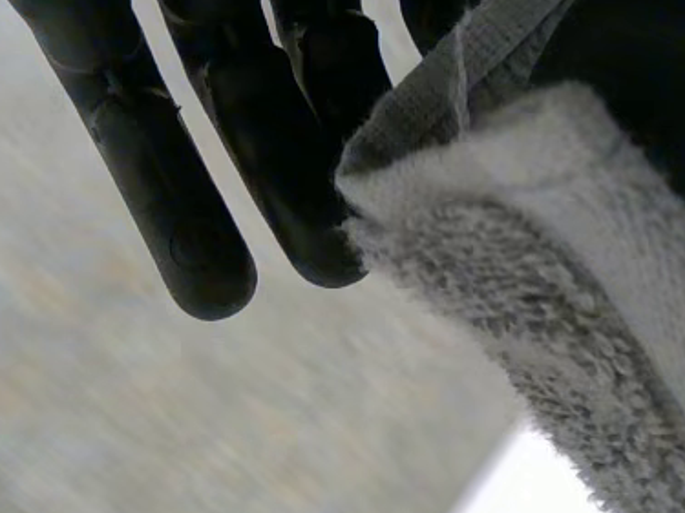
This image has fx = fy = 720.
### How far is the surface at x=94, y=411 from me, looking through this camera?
65.4 centimeters.

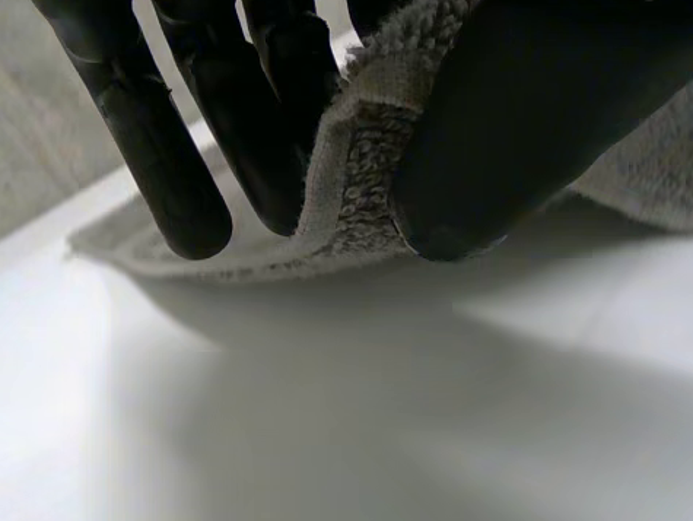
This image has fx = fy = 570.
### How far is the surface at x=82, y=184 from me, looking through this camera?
55.8 centimeters.

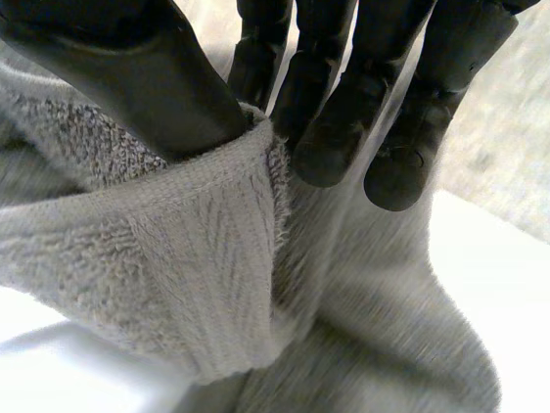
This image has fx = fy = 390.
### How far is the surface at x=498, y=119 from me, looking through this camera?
58.9 centimeters.

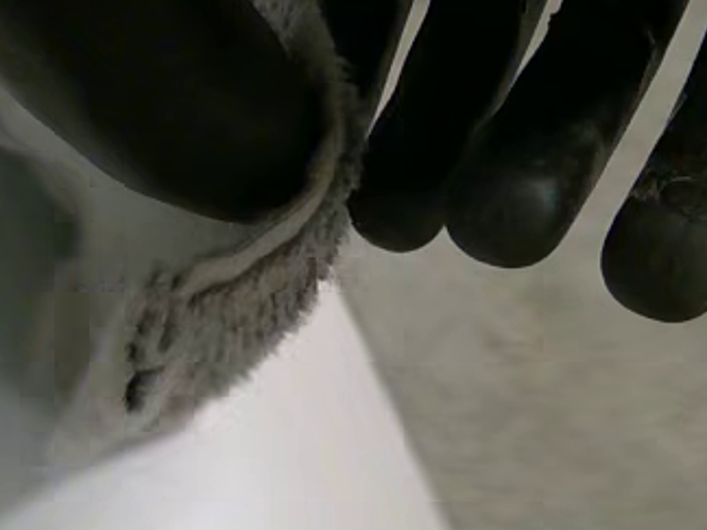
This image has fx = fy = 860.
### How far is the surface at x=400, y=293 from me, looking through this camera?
72.0 centimeters.

